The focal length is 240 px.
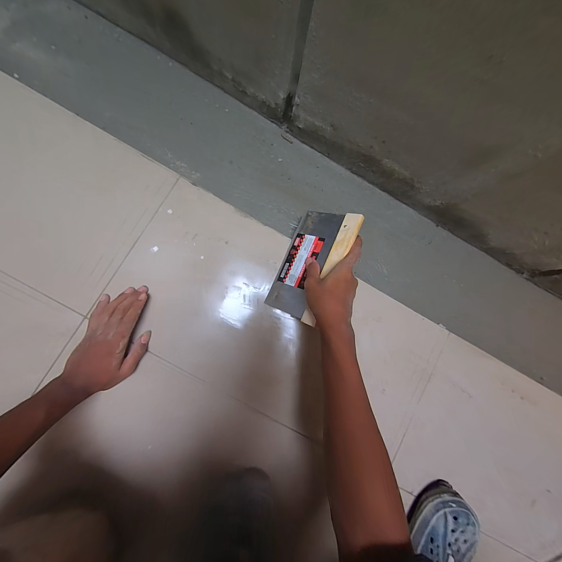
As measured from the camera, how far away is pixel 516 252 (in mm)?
480

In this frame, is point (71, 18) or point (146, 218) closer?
point (146, 218)

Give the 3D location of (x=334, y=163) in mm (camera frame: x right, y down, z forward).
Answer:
(117, -257, 517)

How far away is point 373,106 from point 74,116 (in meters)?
0.53

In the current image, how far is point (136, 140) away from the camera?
0.47 metres

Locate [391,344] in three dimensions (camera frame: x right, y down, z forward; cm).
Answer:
(21.3, 12.2, 45.4)

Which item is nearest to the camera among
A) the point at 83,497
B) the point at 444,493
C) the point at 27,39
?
the point at 83,497

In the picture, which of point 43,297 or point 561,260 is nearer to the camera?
point 43,297

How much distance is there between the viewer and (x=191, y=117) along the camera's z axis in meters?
0.49

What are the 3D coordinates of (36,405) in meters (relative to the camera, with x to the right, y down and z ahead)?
(-0.315, 0.161, 0.303)

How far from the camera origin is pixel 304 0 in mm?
293

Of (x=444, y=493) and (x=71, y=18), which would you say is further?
(x=71, y=18)

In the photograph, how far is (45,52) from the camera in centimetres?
47.4

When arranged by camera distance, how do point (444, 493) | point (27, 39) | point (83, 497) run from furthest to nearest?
point (27, 39)
point (444, 493)
point (83, 497)

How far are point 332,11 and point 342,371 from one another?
461mm

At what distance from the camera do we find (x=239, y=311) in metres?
0.44

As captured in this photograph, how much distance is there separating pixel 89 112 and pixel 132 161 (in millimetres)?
166

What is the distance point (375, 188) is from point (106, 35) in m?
0.65

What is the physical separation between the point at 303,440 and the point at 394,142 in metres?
0.54

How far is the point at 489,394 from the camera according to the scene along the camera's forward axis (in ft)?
1.54

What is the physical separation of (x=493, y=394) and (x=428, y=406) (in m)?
0.14

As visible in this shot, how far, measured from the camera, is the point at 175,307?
0.42 m

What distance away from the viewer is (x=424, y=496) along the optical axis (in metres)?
0.43
